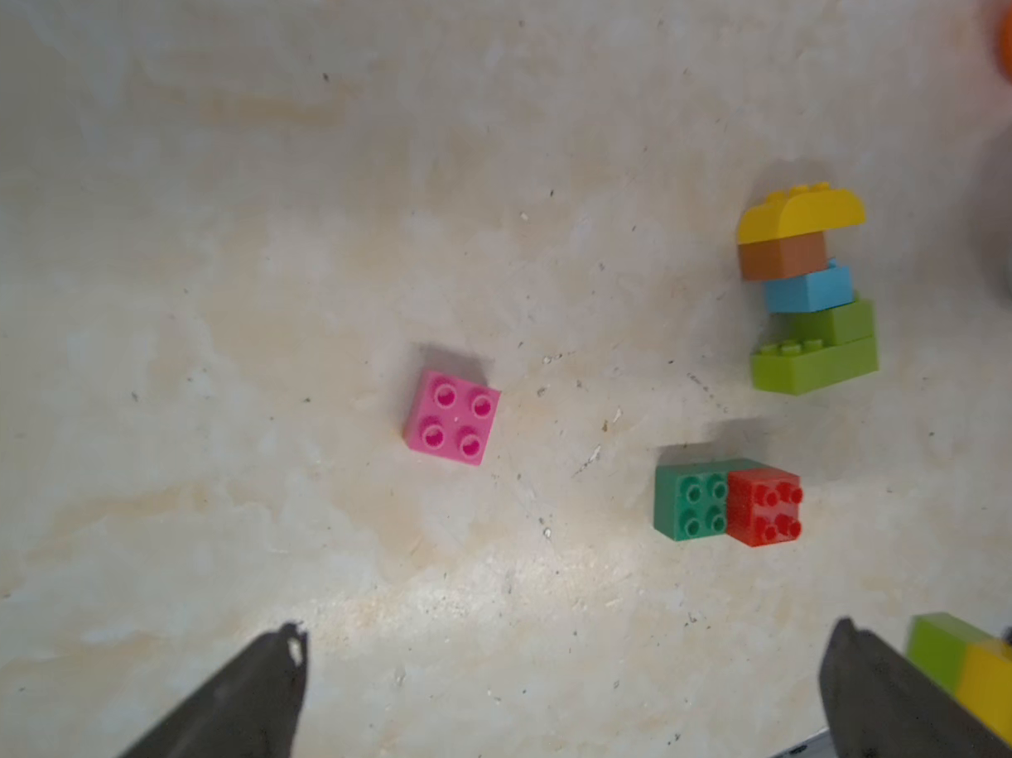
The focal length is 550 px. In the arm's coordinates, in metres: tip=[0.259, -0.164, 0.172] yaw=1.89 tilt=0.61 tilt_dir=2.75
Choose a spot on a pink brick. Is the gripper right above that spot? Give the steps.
Pink brick: pixel (450, 413)
Spot straight below the gripper: (397, 451)
Gap right in the image ~ 0.018 m
Gap up in the image ~ 0.017 m
Image right, in the arm's axes = (cos(yaw), sin(yaw)) = (cos(1.89), sin(1.89)) = (-0.314, 0.949)
Image up, in the arm's axes = (-sin(yaw), cos(yaw)) = (-0.949, -0.314)
Move = gap right * image right + gap up * image up = 0.018 * (-0.314, 0.949) + 0.017 * (-0.949, -0.314) = (-0.022, 0.012) m
Goal = tip + move = (0.259, -0.164) + (-0.022, 0.012) = (0.237, -0.152) m
Length of the move = sqrt((-0.022)**2 + 0.012**2) = 0.025 m
Lined up (within 0.02 m)? 0.025 >= 0.02, so no
